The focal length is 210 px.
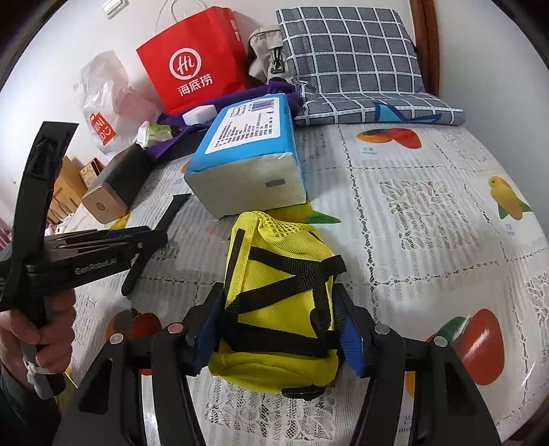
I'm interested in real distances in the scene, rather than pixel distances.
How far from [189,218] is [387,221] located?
18.4cm

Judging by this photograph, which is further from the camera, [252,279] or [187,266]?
[187,266]

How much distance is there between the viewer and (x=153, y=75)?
1.143ft

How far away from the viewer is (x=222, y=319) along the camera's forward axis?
0.295 feet

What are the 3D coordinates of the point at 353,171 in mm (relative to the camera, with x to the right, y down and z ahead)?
(72, -60, 189)

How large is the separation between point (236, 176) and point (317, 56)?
321mm

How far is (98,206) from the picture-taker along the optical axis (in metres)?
0.235

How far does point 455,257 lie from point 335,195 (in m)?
0.113

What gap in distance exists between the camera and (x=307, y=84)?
0.311 m

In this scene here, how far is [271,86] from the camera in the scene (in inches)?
12.87

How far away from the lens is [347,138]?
0.227 meters

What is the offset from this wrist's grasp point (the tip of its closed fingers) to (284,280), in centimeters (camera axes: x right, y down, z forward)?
(0.2, -1.2, -2.2)

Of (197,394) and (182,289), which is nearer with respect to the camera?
(197,394)

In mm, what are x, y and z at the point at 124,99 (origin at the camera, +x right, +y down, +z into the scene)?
(-397, -344, 348)

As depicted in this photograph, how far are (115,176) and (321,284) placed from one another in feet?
1.013

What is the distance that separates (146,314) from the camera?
0.143m

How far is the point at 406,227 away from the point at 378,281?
51 mm

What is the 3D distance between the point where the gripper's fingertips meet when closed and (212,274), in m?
0.058

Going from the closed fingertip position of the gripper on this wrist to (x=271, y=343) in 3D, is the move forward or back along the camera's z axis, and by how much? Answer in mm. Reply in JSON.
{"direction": "back", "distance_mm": 43}

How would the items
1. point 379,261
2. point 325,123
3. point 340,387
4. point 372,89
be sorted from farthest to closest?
point 372,89 → point 325,123 → point 379,261 → point 340,387

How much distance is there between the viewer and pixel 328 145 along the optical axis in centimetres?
22.6

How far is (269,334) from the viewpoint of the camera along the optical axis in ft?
0.291

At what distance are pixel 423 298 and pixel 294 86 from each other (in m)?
0.384

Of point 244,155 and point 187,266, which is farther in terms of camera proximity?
point 187,266

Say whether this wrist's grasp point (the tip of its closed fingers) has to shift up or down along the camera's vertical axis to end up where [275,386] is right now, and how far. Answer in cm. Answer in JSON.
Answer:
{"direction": "down", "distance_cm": 3.5}

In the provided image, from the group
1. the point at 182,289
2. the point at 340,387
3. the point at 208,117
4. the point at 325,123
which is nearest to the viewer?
the point at 340,387

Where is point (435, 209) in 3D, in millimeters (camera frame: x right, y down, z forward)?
(131, -21, 141)
